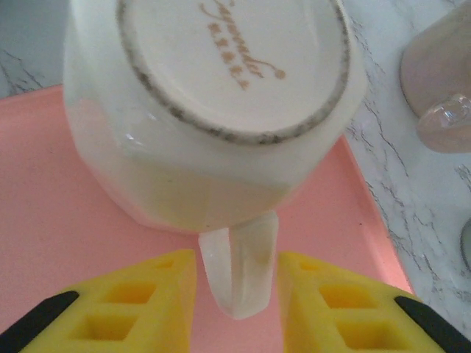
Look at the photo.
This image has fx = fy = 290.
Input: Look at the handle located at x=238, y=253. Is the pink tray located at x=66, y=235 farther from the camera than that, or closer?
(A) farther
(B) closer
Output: A
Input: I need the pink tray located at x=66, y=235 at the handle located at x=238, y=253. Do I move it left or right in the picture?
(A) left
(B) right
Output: B
